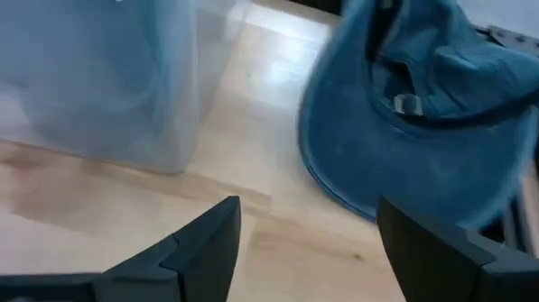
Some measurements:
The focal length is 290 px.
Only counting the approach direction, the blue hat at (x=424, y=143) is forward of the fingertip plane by 12 centimetres.
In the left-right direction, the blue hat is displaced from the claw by 9 centimetres to the right.
